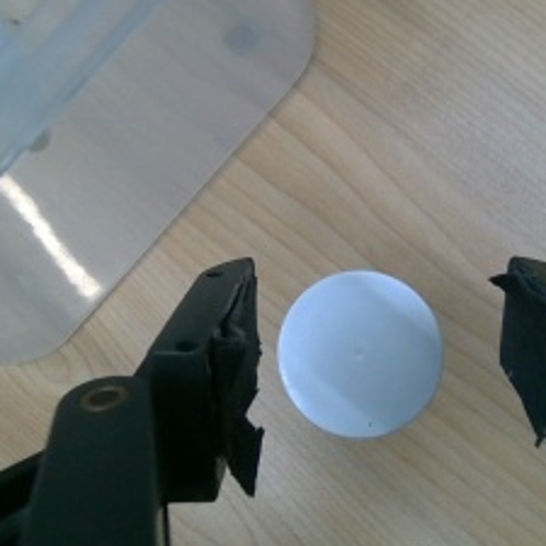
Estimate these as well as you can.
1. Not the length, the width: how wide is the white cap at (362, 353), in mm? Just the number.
39
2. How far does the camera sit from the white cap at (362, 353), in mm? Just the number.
125
